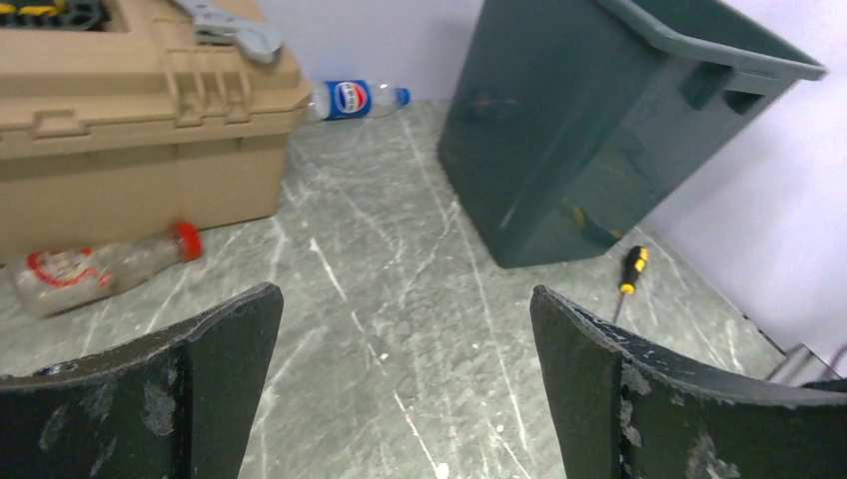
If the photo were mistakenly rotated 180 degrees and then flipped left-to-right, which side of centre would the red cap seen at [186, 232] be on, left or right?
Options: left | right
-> left
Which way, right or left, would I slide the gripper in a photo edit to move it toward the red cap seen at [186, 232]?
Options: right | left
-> left
